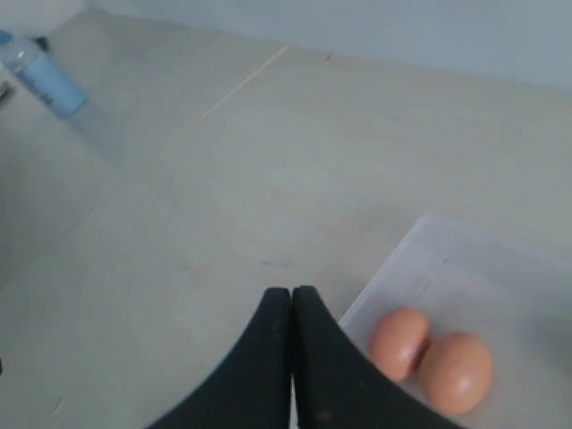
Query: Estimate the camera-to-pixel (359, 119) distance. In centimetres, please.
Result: ~59.4 cm
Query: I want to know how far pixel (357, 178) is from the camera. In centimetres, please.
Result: ~52.1 cm
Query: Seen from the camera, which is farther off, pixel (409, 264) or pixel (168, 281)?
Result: pixel (168, 281)
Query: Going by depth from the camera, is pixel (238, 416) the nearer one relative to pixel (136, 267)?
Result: yes
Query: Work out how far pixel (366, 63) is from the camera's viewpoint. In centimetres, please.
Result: ~67.2 cm
